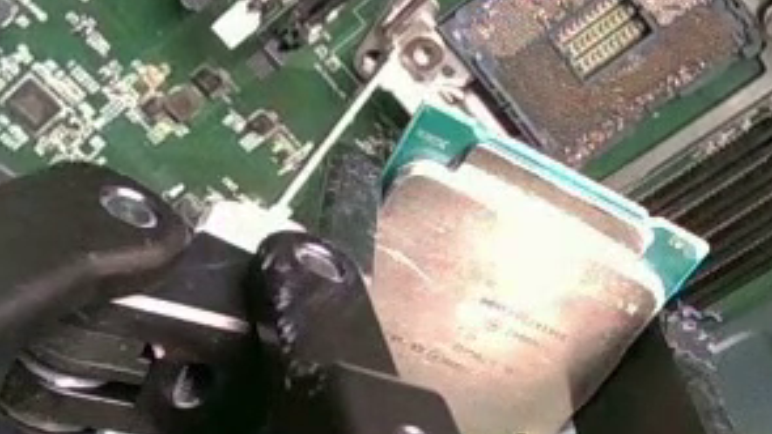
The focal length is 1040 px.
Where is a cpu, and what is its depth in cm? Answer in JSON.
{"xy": [514, 304], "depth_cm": 14.5}
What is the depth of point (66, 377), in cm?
10.8
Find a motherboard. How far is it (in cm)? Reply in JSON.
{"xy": [45, 30], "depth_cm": 24.7}
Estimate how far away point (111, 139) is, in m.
0.263
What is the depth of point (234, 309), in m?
0.115
